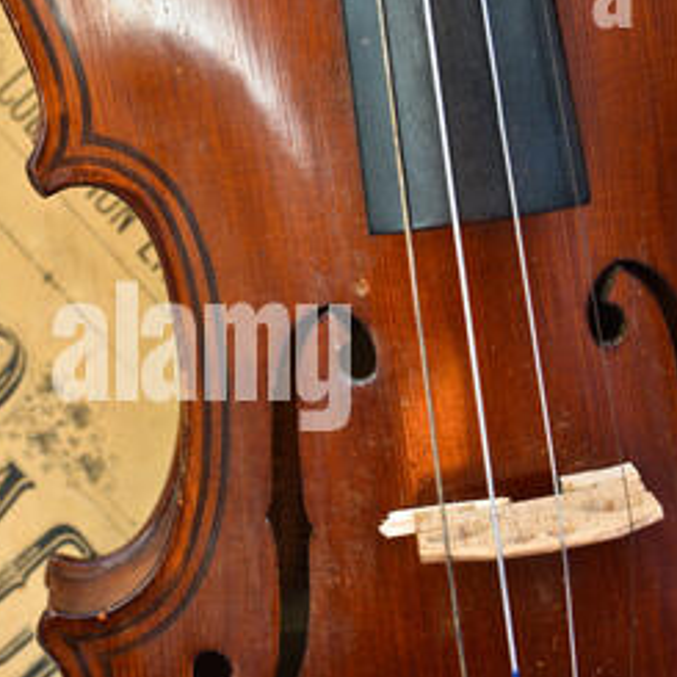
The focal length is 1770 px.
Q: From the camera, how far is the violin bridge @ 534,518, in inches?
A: 11.3 inches.
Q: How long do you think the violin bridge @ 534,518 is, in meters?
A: 0.045 meters.
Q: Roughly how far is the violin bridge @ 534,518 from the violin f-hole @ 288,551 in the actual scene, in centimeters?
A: 4.1 centimeters.
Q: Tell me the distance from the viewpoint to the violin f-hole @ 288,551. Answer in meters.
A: 0.293 meters.
